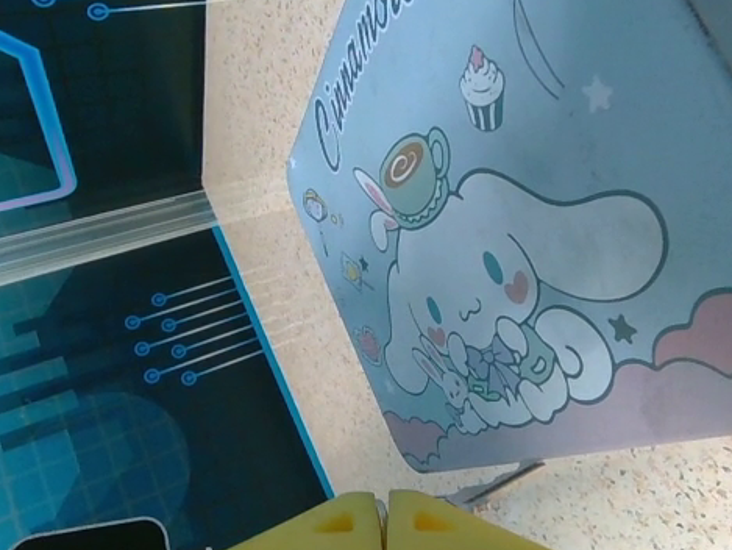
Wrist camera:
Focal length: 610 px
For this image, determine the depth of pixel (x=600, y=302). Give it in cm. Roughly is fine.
11 cm
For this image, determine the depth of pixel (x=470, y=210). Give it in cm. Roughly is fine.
14 cm
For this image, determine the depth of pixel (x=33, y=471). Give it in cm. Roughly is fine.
66 cm
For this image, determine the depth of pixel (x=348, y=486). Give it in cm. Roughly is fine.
58 cm
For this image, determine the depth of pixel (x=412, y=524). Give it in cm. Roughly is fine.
8 cm
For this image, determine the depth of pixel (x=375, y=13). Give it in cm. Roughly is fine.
15 cm
